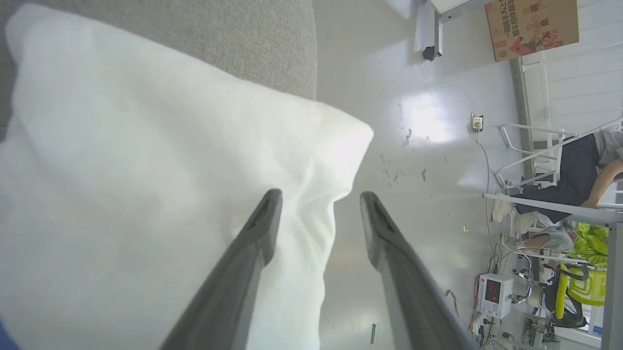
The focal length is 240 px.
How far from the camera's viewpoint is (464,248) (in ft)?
4.289

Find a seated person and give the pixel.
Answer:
[584,175]

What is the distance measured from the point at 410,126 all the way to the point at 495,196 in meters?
1.110

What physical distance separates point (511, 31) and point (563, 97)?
3.600 feet

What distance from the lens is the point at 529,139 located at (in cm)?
230.3

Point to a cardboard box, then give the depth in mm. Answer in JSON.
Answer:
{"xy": [530, 24], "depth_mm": 1551}

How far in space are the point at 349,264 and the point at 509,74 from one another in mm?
2303

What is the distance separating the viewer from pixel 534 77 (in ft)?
7.350

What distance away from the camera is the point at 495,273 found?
66.81 inches

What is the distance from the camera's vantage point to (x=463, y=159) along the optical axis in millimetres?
1306

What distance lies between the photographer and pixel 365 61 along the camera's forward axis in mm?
795

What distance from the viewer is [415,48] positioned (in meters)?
1.009

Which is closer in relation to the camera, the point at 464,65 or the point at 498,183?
the point at 464,65

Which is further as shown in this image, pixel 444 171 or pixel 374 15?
pixel 444 171

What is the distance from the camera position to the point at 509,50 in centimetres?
173.6

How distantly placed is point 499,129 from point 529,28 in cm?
70.9

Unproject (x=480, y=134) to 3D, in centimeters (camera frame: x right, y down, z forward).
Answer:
(106.2, -24.8, 147.8)

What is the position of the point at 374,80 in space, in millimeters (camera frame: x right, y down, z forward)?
(218, -325, 823)
